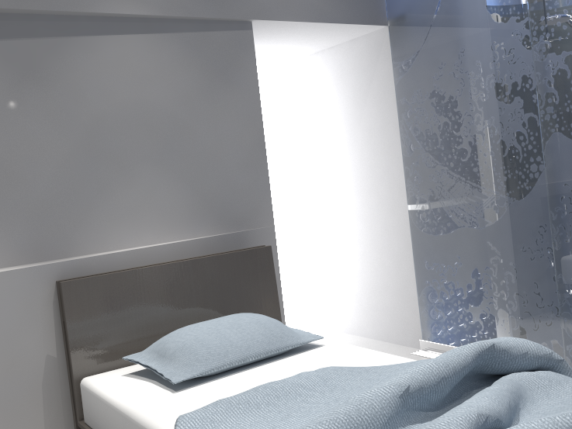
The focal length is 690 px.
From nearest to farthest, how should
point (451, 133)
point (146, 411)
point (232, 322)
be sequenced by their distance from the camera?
point (146, 411)
point (232, 322)
point (451, 133)

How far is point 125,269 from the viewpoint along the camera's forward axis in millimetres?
3098

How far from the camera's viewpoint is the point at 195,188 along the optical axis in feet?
11.3

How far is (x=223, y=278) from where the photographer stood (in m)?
3.28

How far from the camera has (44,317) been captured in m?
2.93

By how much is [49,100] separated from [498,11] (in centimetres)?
222

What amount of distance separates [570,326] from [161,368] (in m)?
1.94

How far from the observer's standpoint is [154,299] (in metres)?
3.10

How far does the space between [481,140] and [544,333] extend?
1.04 metres

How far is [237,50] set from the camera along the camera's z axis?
11.8 feet

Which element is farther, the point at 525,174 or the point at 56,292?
the point at 525,174

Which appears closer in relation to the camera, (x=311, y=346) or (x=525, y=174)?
(x=311, y=346)

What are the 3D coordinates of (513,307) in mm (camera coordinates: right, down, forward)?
(1186, 485, 3592)

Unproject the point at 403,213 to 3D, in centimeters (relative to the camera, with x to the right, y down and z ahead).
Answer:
(73, -1, 425)

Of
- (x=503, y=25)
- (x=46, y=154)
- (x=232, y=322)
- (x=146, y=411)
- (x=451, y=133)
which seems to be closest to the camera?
(x=146, y=411)

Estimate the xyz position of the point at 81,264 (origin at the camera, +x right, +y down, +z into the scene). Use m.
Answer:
(-0.89, 0.22, 3.03)

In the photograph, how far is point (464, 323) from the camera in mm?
3903

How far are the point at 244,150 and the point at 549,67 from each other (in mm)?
1558

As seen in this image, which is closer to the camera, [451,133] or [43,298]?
[43,298]

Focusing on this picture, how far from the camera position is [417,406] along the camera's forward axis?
73.6 inches

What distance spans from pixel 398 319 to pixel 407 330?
0.10m

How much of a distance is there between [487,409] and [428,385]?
28cm

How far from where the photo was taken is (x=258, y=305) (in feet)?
11.1
